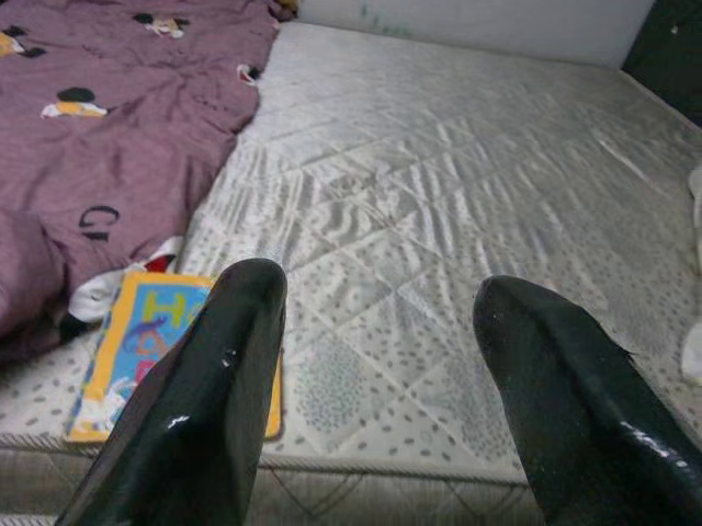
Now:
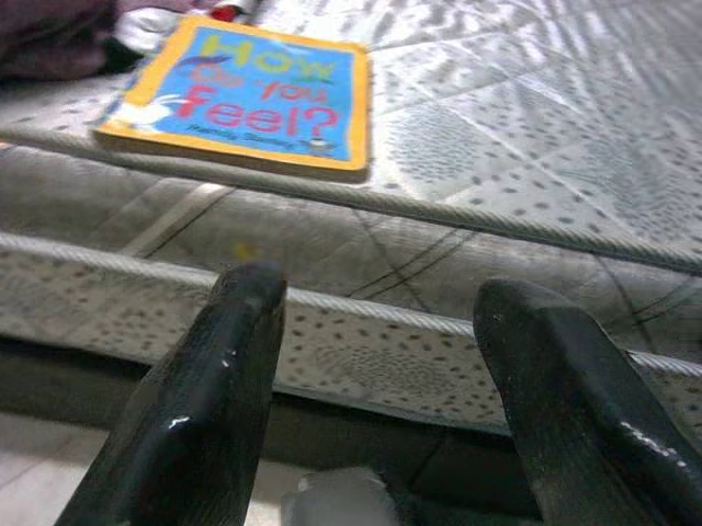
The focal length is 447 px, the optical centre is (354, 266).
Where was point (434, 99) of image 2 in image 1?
[332, 329]
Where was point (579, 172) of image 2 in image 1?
[438, 397]
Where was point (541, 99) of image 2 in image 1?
[415, 314]
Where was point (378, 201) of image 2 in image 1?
[290, 462]
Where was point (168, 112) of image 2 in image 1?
[122, 400]
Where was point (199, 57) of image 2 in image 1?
[141, 325]
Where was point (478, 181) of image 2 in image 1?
[364, 423]
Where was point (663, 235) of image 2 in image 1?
[493, 452]
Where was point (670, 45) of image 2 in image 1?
[517, 224]
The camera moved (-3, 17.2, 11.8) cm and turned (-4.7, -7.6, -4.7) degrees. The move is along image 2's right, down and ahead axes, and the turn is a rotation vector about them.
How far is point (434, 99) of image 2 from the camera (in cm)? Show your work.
Match in image 1: (332, 329)
Lens distortion: small
Corrected for the turn = (332, 329) rotated by (4.7, 7.6, 4.7) degrees = (388, 292)
Shift in y = 292 − 99 = 193 px
Pixels from centre = 292 − 266 = 26 px
Depth = (focal length × move down − pixels from centre × move ahead) / shift = (447 × 17.2 − 26 × 11.8) / 193 = (7688.4 − 306.8) / 193 = 7381.6 / 193 = 38.2 cm
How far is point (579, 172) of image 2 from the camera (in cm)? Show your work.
Match in image 1: (438, 397)
Lens distortion: small
Corrected for the turn = (438, 397) rotated by (4.7, 7.6, 4.7) degrees = (489, 371)
Shift in y = 371 − 172 = 199 px
Pixels from centre = 371 − 266 = 105 px
Depth = (focal length × move down − pixels from centre × move ahead) / shift = (447 × 17.2 − 105 × 11.8) / 199 = (7688.4 − 1239) / 199 = 6449.4 / 199 = 32.4 cm
